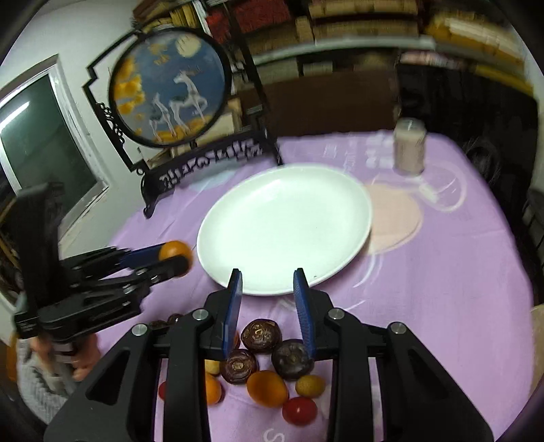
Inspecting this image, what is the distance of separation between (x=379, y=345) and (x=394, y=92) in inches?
42.78

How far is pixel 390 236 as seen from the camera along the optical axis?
0.242m

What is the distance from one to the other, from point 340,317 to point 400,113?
1.065 metres

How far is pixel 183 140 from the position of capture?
45.2cm

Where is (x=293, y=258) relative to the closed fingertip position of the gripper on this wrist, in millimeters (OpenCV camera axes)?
(30, 10, 135)

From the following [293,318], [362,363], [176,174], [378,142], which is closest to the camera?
[362,363]

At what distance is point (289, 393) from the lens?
148mm

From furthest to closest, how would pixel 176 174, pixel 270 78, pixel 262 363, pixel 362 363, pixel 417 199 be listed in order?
pixel 270 78, pixel 176 174, pixel 417 199, pixel 262 363, pixel 362 363

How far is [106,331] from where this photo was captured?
24.7cm

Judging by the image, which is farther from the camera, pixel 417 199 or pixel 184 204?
pixel 184 204

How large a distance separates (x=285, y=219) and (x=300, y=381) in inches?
9.19

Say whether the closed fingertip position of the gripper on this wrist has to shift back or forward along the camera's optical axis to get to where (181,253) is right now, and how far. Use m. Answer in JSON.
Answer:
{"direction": "forward", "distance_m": 0.049}

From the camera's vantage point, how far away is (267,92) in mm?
999

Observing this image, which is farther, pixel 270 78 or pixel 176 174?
pixel 270 78

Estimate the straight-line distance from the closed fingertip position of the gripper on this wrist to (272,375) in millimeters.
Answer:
98

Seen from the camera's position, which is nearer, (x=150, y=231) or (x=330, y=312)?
(x=330, y=312)

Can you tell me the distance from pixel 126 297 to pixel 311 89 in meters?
1.117

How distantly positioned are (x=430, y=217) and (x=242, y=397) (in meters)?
0.327

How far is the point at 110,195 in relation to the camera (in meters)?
1.074

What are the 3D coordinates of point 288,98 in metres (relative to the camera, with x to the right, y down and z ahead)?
(0.105, -0.662, 0.977)

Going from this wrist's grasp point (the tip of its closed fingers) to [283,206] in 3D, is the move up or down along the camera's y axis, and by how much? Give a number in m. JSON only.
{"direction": "up", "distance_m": 0.063}

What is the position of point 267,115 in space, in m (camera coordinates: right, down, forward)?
(-0.005, -0.247, 0.439)

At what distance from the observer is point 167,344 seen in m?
0.061

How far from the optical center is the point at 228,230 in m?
0.341

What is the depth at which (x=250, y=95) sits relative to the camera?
1.018 metres

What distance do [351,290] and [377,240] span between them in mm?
80

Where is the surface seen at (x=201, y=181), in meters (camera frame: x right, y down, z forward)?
(-0.187, -0.112, 0.548)
